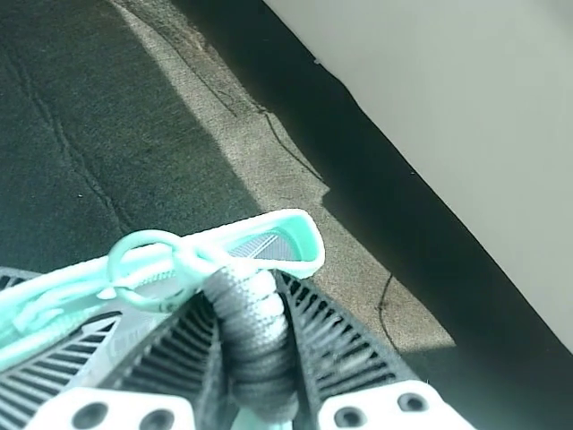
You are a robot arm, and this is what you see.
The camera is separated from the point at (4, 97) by 36 cm.
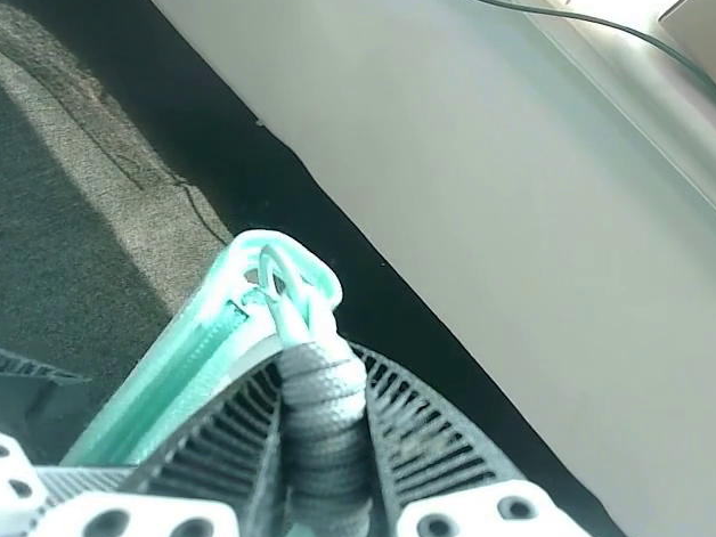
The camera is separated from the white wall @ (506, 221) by 36 cm.
